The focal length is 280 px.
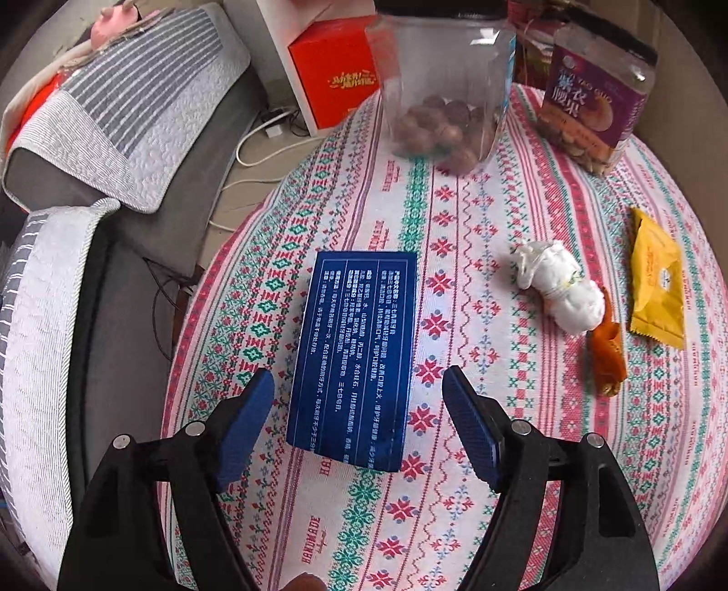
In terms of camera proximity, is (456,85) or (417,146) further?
(417,146)

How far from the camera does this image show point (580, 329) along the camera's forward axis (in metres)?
0.128

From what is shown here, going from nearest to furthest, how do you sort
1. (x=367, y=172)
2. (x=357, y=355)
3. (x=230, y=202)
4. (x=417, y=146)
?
(x=357, y=355), (x=417, y=146), (x=367, y=172), (x=230, y=202)

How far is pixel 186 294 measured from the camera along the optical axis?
1.742 ft

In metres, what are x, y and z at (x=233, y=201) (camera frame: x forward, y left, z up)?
(0.640, 0.323, 0.257)

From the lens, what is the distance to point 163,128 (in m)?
0.368

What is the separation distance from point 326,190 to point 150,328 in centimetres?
41.2

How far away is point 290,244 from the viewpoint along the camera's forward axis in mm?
220

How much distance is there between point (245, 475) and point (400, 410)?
122 mm

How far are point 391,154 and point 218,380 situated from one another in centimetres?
24.4

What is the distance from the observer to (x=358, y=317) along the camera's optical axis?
0.135 metres

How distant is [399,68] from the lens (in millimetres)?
142

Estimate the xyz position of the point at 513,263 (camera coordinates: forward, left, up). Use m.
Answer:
(0.171, -0.106, 0.026)

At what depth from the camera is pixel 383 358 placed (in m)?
0.125

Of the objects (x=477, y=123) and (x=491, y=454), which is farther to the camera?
(x=477, y=123)

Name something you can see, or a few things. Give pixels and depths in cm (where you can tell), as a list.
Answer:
- crumpled white tissue (560, 287): 13.2 cm
- patterned tablecloth (455, 500): 12.3 cm
- blue box (355, 355): 12.7 cm
- orange scrap (608, 355)
- yellow snack packet (658, 287)

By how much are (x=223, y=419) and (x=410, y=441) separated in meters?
0.108

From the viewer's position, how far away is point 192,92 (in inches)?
16.44
